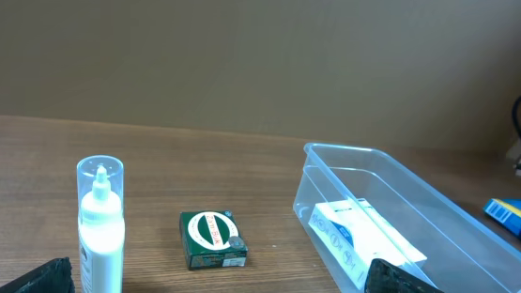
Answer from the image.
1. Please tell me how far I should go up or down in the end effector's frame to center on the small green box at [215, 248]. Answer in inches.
Down: 5.6 in
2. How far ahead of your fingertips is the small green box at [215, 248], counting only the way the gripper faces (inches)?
6.9 in
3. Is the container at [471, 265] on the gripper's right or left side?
Right
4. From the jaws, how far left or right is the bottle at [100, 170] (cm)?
Left: 8.0 cm
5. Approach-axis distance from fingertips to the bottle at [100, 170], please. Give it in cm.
10.8 cm
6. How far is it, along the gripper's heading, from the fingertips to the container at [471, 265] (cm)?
16.0 cm
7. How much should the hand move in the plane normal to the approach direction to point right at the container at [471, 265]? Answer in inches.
Right: 10.0 in and down: 6.0 in
